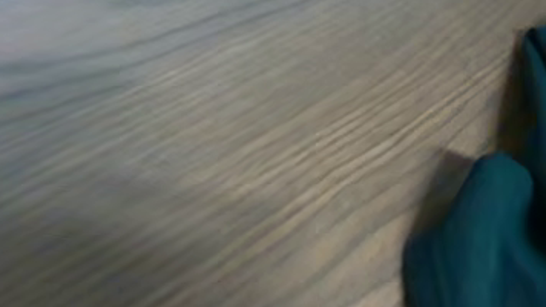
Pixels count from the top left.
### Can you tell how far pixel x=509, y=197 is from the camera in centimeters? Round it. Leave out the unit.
25

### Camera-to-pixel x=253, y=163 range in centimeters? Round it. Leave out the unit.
26

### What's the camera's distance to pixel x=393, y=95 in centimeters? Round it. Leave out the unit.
30

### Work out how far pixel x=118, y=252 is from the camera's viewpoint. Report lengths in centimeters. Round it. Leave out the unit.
22

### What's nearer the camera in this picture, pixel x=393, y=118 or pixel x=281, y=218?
pixel x=281, y=218

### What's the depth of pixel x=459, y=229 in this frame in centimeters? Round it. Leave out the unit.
24

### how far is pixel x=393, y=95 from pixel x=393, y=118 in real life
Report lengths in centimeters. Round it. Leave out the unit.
2

